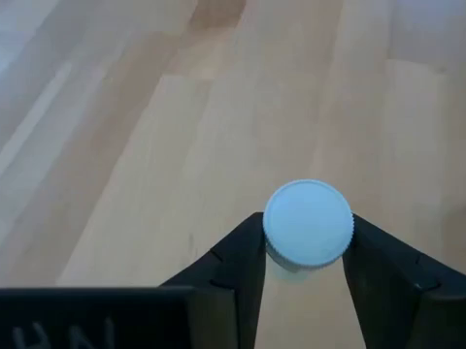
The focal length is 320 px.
**Any idea how wide the bottle is?**
1.0 inches.

